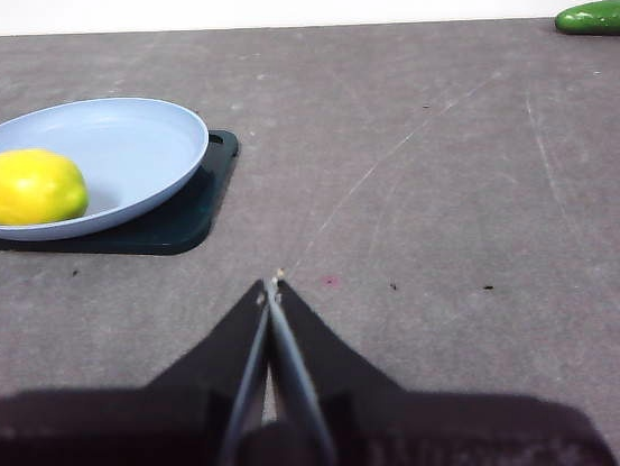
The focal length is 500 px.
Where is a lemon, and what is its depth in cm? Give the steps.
Location: (29, 185)
Edges: (26, 149), (31, 225)
Size in the image = sqrt((31 - 26)^2 + (225 - 149)^2) = 76 px
True size ≈ 5.0 cm
Distance = focal length * true size / size in the image = 500 * 5.0 / 76 = 32.9 cm
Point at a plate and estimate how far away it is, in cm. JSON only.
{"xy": [144, 146], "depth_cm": 43.1}
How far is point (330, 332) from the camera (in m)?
0.100
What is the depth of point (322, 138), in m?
0.455
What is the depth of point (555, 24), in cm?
66.5
